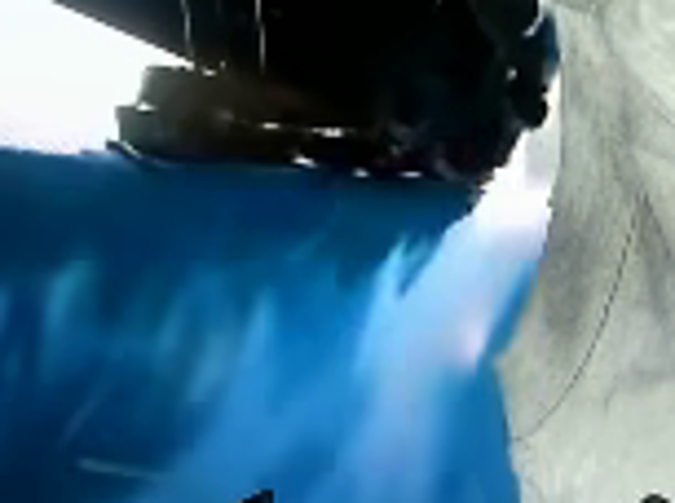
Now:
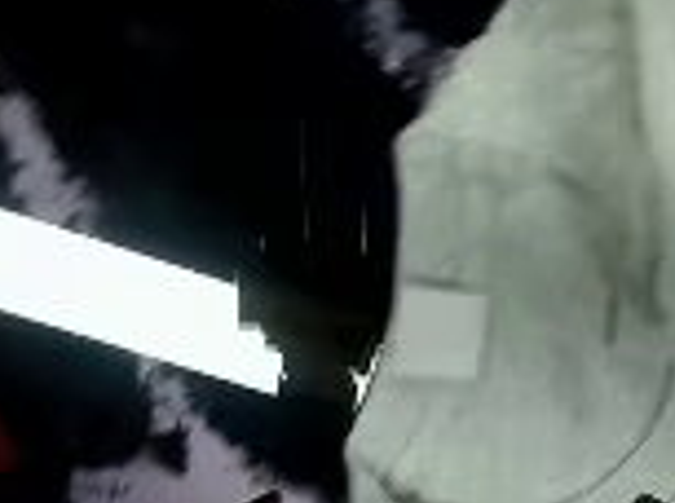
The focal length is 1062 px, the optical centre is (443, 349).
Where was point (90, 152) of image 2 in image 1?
out of view
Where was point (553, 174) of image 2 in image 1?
out of view
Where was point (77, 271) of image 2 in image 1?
out of view
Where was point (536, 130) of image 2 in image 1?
out of view
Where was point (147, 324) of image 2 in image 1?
out of view
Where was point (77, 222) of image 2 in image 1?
out of view
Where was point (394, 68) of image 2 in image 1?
out of view
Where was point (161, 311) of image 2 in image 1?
out of view
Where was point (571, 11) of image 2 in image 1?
out of view
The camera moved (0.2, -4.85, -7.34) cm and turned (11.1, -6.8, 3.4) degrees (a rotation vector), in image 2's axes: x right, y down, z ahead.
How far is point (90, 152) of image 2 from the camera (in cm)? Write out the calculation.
Match in image 1: out of view, so can't triangulate
Depth by eye ≈ 33.8 cm
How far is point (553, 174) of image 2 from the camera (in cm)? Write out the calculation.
Match in image 1: out of view, so can't triangulate
Depth by eye ≈ 35.2 cm
